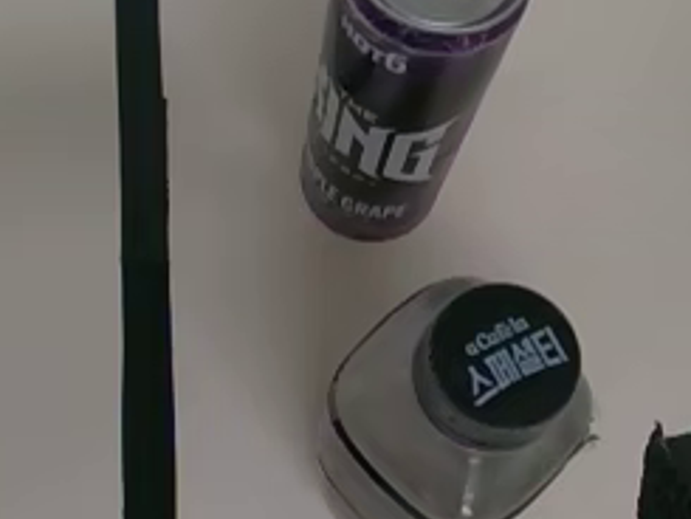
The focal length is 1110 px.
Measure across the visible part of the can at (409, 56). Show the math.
Physical size ~ 5.5 cm
Edges: (322, 41), (494, 72)
Apparent size = sqrt((494 - 322)**2 + (72 - 41)**2) = 175 px
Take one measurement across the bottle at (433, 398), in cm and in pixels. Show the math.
Physical size ~ 6.5 cm
Edges: (368, 333), (534, 499)
Apparent size = sqrt((534 - 368)**2 + (499 - 333)**2) = 235 px
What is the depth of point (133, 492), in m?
0.417
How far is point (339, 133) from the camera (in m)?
0.380
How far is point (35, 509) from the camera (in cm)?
41.2
